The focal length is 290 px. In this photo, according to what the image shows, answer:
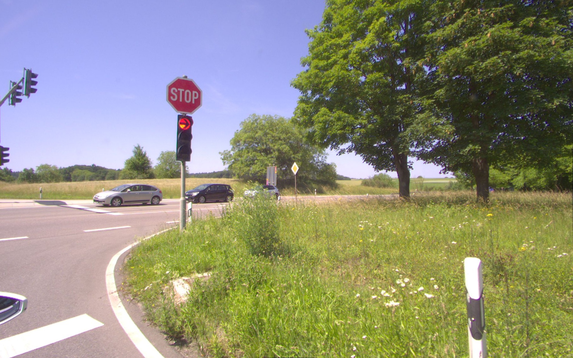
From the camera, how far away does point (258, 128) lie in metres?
52.0

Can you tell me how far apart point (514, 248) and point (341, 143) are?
37.2 ft

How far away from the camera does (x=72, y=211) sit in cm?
1537

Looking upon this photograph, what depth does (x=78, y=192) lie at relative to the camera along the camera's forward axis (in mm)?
29987

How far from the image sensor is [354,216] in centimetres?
822

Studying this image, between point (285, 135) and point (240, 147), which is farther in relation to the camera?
point (240, 147)

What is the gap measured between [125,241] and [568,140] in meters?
15.3

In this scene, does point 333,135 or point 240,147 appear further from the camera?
point 240,147

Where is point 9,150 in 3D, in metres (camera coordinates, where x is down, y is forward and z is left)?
(-2.08, 18.45, 17.44)

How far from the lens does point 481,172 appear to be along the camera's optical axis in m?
13.8

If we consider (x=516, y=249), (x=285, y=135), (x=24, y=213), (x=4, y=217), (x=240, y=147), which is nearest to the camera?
(x=516, y=249)

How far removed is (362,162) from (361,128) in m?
4.33

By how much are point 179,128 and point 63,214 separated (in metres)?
10.6

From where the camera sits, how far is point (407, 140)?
12363 millimetres

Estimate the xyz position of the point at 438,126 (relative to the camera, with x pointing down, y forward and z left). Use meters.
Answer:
(-2.23, 11.65, -6.02)

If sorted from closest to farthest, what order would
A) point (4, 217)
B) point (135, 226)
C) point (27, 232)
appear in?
point (27, 232) < point (135, 226) < point (4, 217)

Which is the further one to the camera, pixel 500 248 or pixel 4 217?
pixel 4 217

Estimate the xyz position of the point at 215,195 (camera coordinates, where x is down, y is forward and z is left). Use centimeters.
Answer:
(95, 2508, 609)

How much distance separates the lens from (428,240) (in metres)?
6.30

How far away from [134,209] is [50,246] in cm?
1057

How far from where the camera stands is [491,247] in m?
5.68

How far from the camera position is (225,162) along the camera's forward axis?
169 ft

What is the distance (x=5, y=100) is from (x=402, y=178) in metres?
22.2
